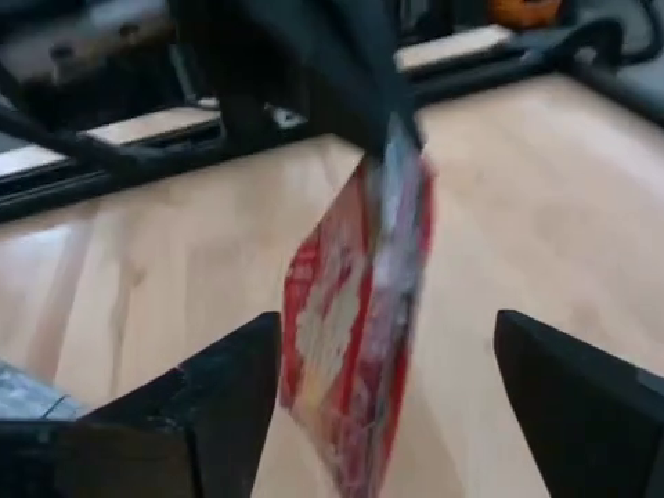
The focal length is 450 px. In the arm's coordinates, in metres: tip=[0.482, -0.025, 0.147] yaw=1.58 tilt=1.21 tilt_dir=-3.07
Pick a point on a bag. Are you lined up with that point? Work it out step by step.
Bag: at (363, 318)
Spot straight below the gripper: (387, 328)
Gap right in the image ≈ -0.006 m
Gap up in the image ≈ 0.004 m
Image right, in the arm's axes = (cos(yaw), sin(yaw)) = (cos(1.58), sin(1.58)) = (-0.009, 1.000)
Image up, in the arm's axes = (-sin(yaw), cos(yaw)) = (-1.000, -0.009)
Move = gap right * image right + gap up * image up = -0.006 * (-0.009, 1.000) + 0.004 * (-1.000, -0.009) = (-0.004, -0.006) m
New position = tip + move = (0.482, -0.025) + (-0.004, -0.006) = (0.478, -0.031) m
Distance to move = sqrt((-0.004)^2 + (-0.006)^2) = 0.007 m
Lined up (within 0.02 m)? 0.007 < 0.02, so yes
